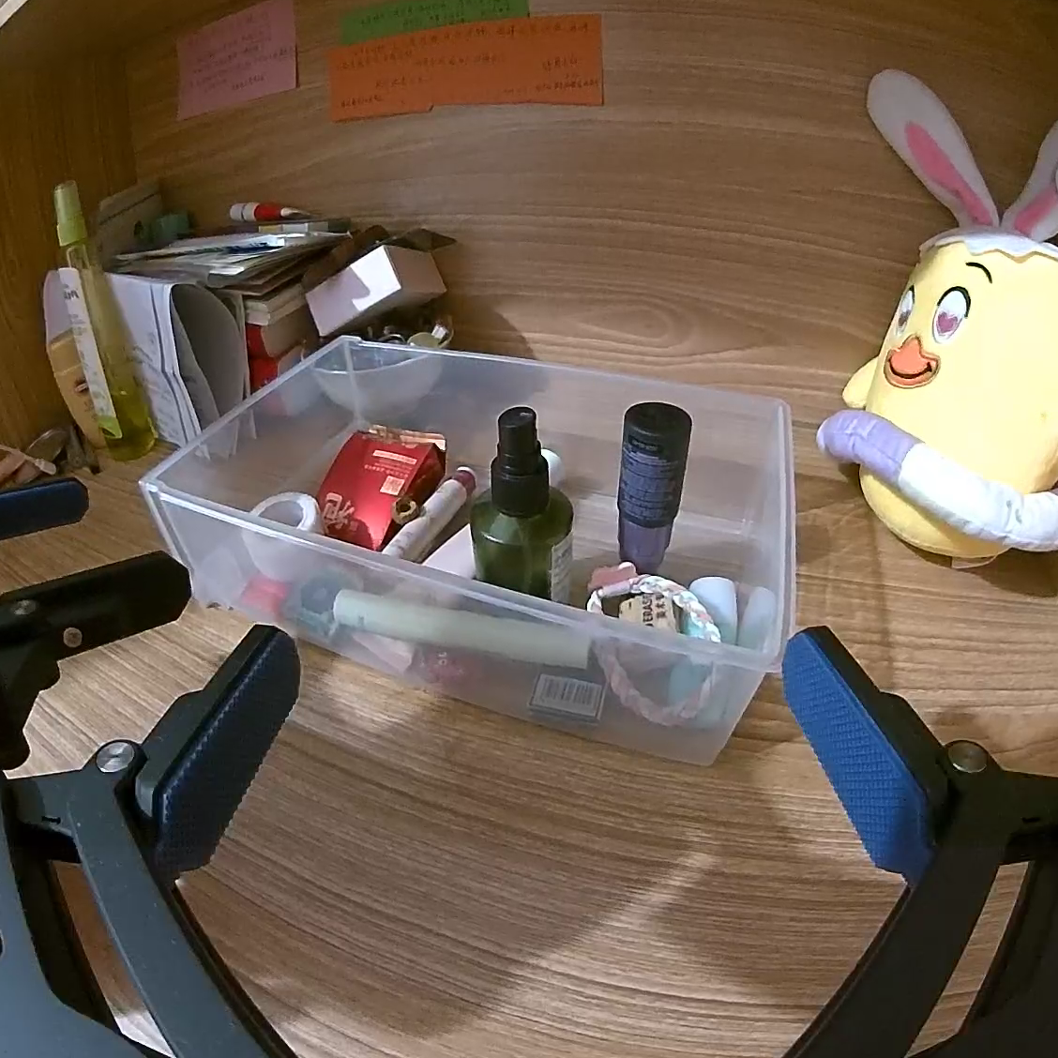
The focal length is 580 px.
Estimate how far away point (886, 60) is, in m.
0.236
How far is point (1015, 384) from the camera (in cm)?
19.0
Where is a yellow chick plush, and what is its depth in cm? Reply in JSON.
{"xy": [984, 422], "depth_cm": 20.1}
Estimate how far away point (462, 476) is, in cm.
31.5
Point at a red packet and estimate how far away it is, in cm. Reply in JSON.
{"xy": [374, 488], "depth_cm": 29.7}
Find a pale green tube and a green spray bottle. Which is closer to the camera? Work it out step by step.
Pale green tube: at (454, 624), depth: about 18.3 cm
Green spray bottle: at (522, 521), depth: about 21.9 cm
Compare the depths: 18.3 < 21.9
Closer to the camera: pale green tube
